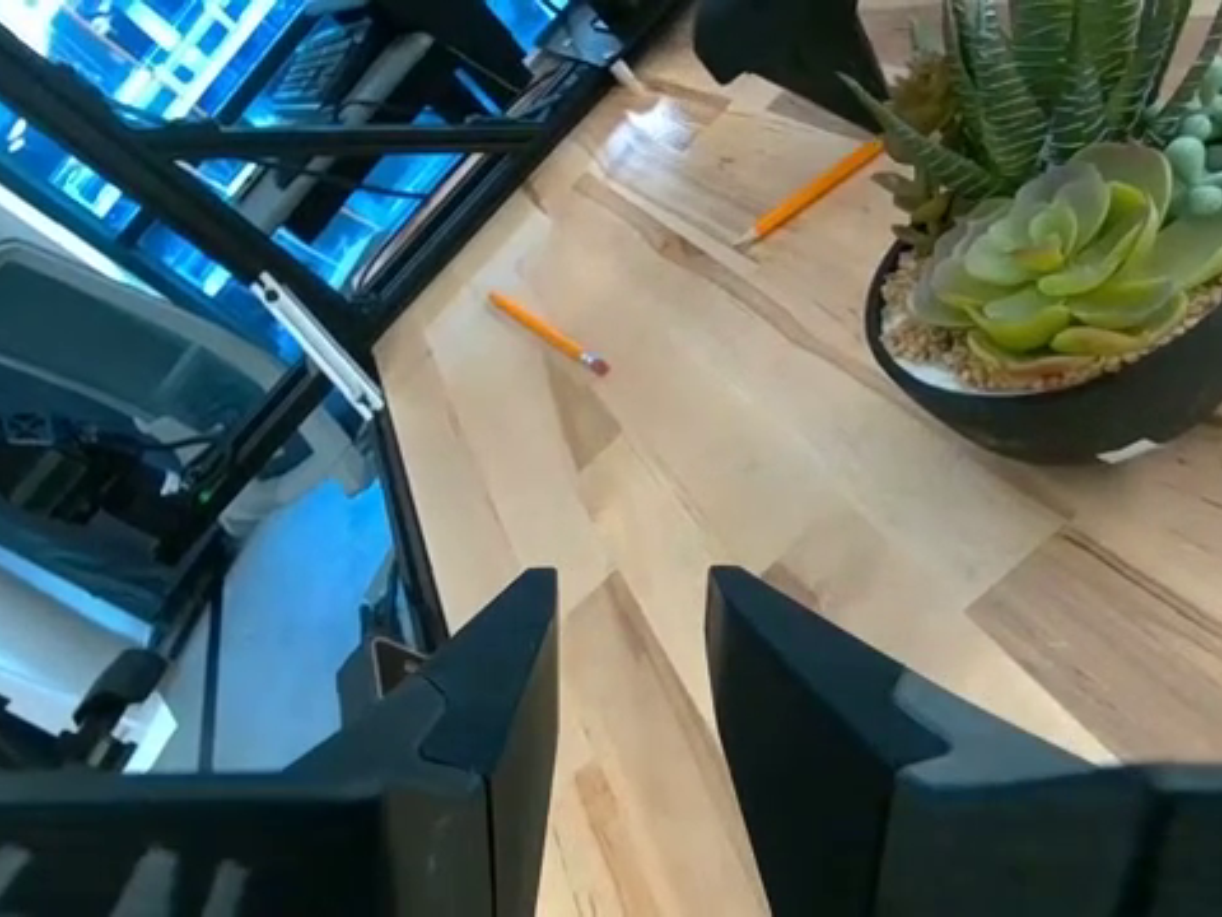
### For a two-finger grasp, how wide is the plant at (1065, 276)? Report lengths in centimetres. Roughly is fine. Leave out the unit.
6

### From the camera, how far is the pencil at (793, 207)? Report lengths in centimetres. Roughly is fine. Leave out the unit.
41

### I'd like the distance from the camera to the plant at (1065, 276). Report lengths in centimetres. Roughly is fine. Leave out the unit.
19

